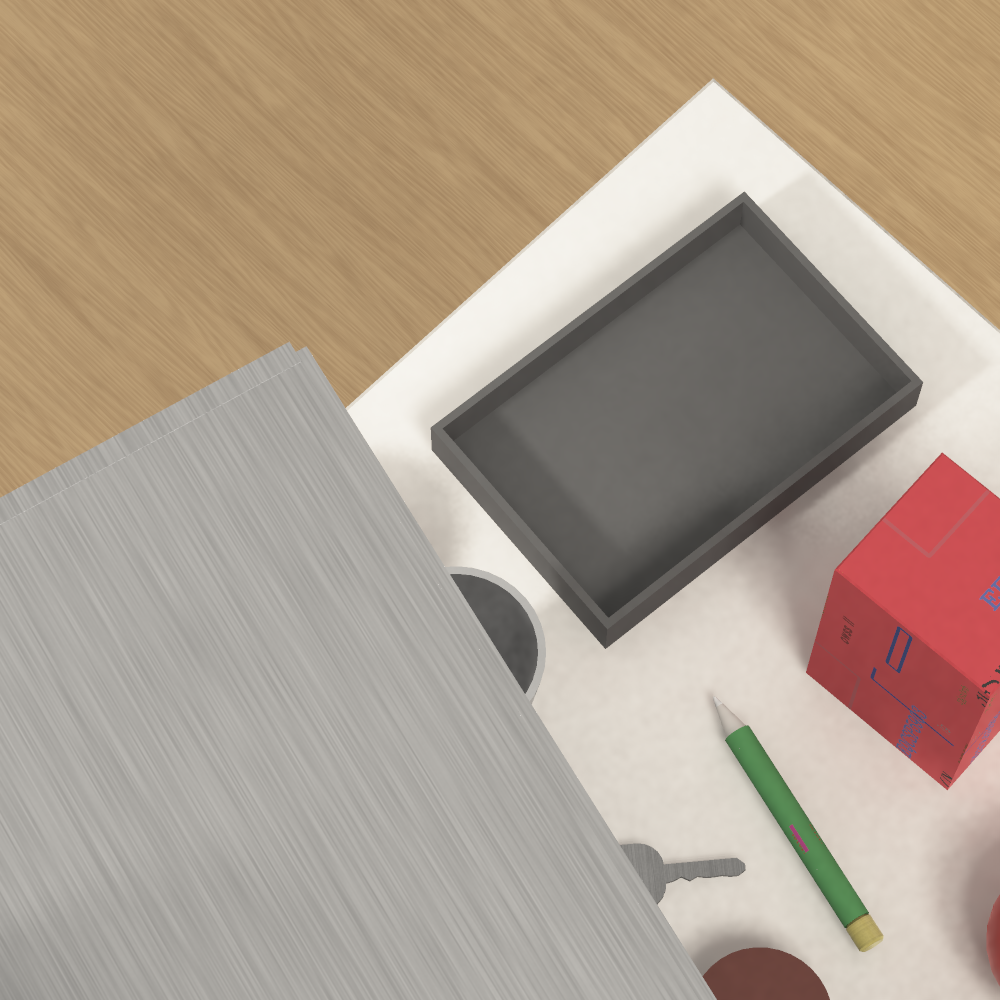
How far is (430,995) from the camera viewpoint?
85.3cm

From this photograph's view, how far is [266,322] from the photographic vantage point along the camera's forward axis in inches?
93.84

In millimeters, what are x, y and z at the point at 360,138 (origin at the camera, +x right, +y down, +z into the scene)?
(-102, -265, 2436)

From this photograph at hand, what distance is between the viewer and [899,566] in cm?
121.2

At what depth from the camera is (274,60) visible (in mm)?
2459

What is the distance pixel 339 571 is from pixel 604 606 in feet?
1.468

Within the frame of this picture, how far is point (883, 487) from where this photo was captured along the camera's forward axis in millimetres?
1355

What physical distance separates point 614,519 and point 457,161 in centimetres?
111.5

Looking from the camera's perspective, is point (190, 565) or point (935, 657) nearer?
point (190, 565)

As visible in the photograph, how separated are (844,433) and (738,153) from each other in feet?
0.477

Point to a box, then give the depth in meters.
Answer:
(921, 623), 1.204 meters

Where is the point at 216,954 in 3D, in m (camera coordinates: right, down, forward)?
(-0.073, 0.117, 0.857)

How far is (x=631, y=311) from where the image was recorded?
4.527 ft

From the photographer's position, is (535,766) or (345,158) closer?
(535,766)

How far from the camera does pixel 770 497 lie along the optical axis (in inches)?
52.25

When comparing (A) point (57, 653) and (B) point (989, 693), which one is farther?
(B) point (989, 693)

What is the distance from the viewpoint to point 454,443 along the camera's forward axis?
1335mm

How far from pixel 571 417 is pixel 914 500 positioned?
0.626 feet
